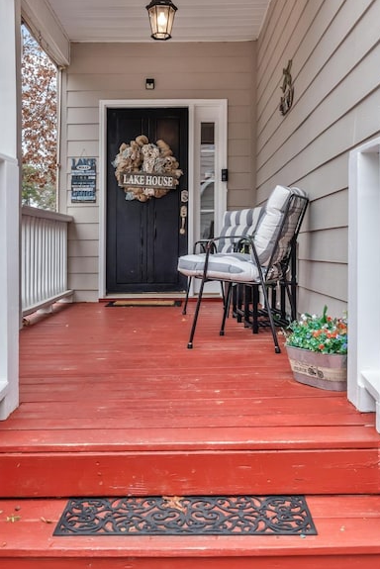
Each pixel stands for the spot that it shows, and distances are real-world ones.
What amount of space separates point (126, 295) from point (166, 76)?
7.04 feet

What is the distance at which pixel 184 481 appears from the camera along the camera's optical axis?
5.33 feet

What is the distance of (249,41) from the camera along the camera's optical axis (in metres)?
6.18

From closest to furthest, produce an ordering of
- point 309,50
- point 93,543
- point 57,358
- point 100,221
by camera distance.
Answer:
point 93,543
point 57,358
point 309,50
point 100,221

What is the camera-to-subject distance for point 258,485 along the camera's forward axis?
1.62 meters

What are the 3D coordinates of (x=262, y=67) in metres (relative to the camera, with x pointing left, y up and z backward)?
(-0.64, 1.90, -5.69)

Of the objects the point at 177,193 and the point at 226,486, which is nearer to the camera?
the point at 226,486

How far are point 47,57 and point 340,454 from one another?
18.0 feet

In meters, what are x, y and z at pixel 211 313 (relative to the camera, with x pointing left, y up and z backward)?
(-0.17, -0.24, -5.14)

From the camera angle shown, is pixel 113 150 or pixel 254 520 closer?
pixel 254 520

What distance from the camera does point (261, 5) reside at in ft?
17.6

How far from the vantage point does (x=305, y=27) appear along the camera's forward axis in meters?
3.73

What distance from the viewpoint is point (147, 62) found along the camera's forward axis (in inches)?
245

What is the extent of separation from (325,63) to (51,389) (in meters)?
2.07

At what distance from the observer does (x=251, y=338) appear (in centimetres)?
360

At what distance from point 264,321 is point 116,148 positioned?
289cm

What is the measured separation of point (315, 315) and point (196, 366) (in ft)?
3.19

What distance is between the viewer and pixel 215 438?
1.66 metres

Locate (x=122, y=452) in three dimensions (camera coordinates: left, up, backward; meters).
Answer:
(0.18, -0.44, -1.64)

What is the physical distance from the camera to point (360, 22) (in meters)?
2.53

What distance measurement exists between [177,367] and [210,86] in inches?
164

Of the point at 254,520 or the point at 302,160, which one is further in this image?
the point at 302,160

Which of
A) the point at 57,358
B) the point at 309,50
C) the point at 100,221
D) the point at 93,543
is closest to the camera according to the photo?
the point at 93,543
